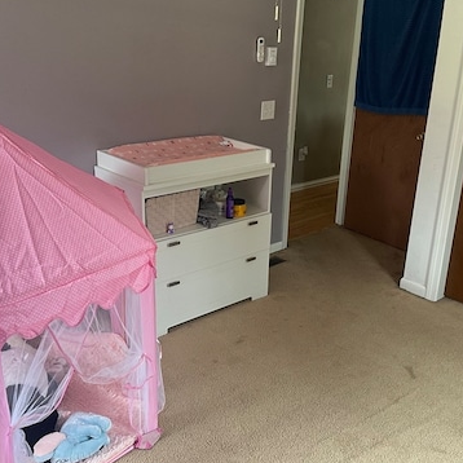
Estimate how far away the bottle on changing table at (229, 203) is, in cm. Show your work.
Opposite edges: (230, 187), (229, 219)
Actual span ≈ 17.9 cm
Span in the image = sqrt((230 - 229)^2 + (219 - 187)^2) = 32 px
Focal length ≈ 590 px
Depth = focal length * actual span / span in the image = 590 * 17.9 / 32 = 330.0 cm
